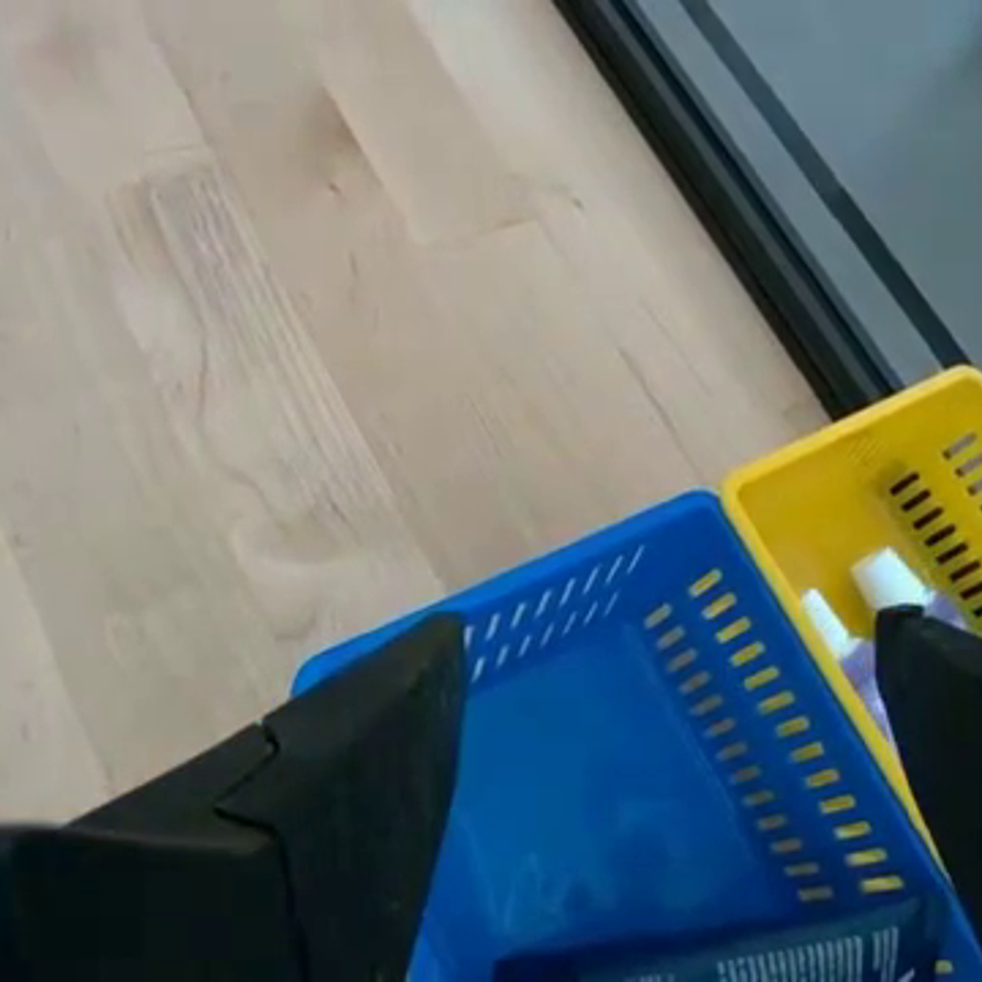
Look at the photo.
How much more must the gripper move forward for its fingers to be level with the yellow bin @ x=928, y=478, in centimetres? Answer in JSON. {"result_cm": 17.9}
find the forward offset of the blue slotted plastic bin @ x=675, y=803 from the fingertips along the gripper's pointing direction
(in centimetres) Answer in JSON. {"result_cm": 9.9}
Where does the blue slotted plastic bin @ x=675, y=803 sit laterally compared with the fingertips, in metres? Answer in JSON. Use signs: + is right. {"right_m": 0.013}
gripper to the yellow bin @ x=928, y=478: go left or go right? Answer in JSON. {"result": "right"}
